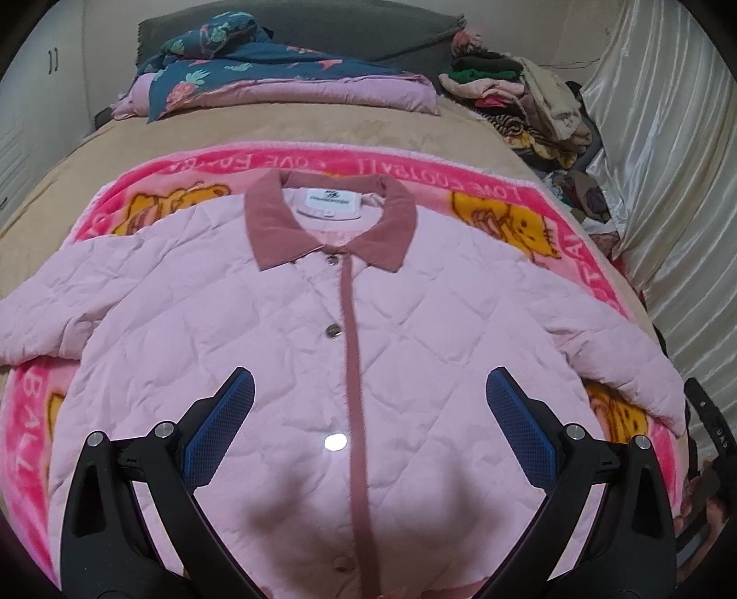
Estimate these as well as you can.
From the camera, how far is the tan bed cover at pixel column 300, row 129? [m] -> 0.67
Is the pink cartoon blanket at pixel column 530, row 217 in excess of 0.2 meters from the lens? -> Yes.
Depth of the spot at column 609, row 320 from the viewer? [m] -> 0.30
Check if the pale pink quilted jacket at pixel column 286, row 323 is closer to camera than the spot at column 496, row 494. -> No.
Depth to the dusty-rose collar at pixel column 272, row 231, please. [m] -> 0.32
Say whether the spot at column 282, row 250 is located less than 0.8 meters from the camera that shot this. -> Yes.
